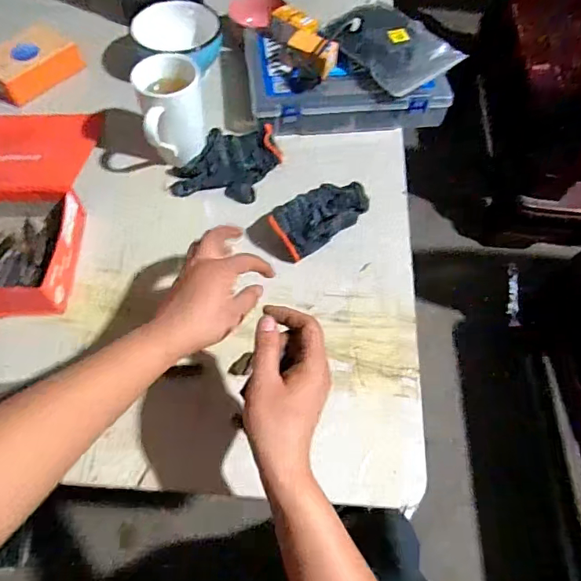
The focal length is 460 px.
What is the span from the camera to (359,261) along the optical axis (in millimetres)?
593

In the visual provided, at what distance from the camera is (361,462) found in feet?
1.572

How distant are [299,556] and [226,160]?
1.595 feet

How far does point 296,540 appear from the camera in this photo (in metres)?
0.336

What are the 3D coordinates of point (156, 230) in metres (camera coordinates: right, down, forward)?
(-0.179, -0.080, 0.622)

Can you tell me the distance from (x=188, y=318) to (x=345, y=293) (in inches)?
9.07

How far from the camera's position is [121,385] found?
1.144 feet

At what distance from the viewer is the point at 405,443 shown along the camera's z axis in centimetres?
48.9

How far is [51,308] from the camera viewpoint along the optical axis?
54.4 centimetres

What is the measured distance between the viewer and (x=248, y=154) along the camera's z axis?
64.9 cm

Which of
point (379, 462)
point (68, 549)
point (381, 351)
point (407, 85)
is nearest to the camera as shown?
point (379, 462)

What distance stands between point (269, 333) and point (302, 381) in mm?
49

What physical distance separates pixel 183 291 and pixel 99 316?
0.554ft

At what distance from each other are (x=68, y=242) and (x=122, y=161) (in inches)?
6.49

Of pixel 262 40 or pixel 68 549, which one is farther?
pixel 68 549

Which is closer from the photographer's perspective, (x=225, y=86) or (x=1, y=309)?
(x=1, y=309)

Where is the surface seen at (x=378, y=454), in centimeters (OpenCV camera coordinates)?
(9.2, 17.1, 48.5)

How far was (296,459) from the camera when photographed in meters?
0.354

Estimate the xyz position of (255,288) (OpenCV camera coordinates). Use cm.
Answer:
(-3.6, -0.2, 47.9)

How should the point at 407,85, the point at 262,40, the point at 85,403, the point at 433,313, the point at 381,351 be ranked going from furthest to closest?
1. the point at 433,313
2. the point at 262,40
3. the point at 407,85
4. the point at 381,351
5. the point at 85,403

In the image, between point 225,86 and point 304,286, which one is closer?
point 304,286

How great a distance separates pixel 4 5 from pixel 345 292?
839 mm

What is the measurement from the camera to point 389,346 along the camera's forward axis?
0.543 metres
